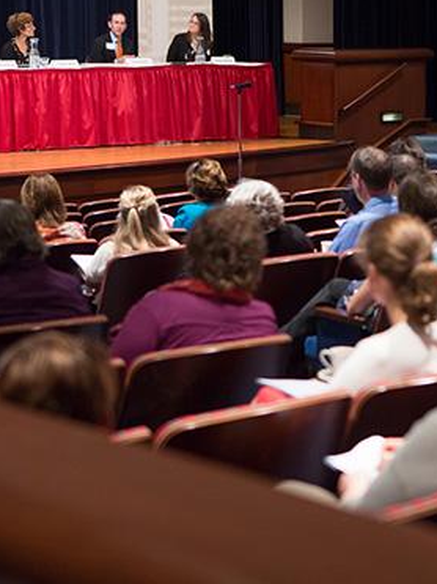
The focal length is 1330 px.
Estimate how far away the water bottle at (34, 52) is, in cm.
1062.5
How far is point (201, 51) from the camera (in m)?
11.547
